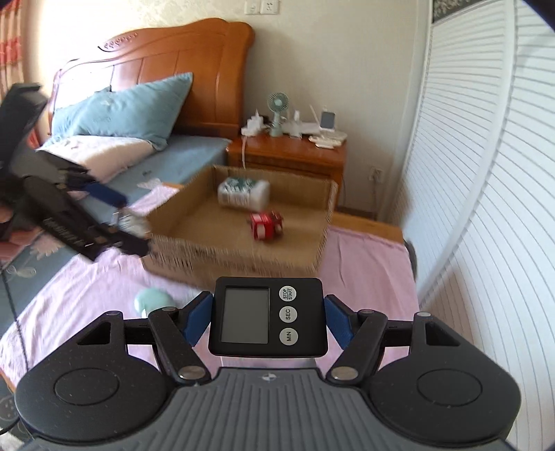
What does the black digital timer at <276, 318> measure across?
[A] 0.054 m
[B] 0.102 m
[A] 0.054 m
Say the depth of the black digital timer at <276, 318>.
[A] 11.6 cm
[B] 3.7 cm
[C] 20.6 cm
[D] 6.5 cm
[A] 11.6 cm
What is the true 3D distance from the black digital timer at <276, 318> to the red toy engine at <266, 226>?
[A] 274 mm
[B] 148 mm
[A] 274 mm
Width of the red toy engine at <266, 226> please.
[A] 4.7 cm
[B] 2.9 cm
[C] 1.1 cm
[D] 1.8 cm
[A] 4.7 cm
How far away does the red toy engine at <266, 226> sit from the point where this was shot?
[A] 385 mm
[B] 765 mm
[A] 385 mm
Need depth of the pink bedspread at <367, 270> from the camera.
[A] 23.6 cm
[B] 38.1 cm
[B] 38.1 cm
